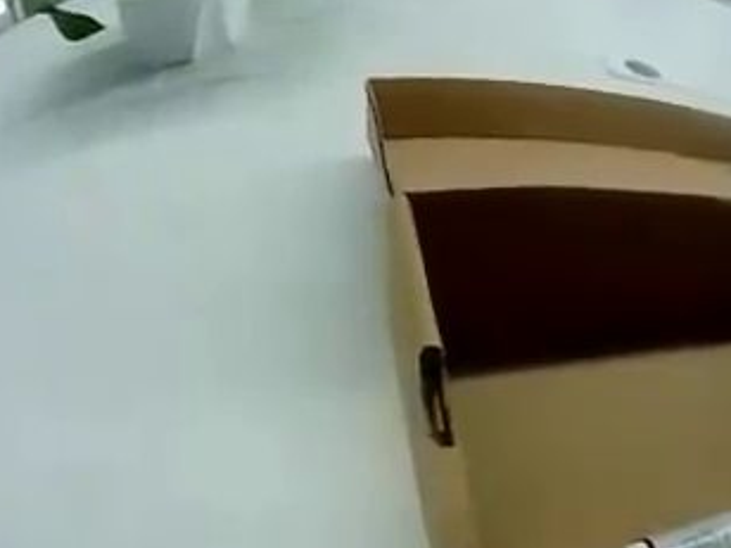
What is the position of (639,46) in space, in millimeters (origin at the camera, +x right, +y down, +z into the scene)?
(310, -302, 509)

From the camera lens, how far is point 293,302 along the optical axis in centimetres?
25.8

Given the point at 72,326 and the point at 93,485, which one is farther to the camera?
the point at 72,326

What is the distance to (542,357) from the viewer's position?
210mm

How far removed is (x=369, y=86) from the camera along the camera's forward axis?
11.26 inches

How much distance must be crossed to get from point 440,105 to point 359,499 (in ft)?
0.749

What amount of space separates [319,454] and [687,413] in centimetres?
16.8

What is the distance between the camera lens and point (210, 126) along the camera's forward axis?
0.377 meters

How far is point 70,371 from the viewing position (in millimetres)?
241

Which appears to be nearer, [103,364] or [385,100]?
[103,364]

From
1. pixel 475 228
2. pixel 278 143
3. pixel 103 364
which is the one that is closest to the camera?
pixel 475 228

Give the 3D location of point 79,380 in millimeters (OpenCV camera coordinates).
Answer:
(-159, 47, 236)

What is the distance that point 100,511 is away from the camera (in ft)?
0.625

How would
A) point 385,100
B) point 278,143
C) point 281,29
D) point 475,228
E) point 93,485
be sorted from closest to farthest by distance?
1. point 475,228
2. point 93,485
3. point 385,100
4. point 278,143
5. point 281,29

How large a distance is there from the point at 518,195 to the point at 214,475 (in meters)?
0.168

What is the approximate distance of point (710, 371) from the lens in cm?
20.0

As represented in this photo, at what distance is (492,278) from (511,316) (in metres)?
0.024

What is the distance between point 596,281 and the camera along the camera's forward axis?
193 millimetres

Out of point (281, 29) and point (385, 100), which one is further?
point (281, 29)

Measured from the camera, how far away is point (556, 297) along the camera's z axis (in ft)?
0.650

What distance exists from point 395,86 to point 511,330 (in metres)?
0.172

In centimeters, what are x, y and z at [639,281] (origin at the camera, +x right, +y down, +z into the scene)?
(11.8, 0.0, 19.4)
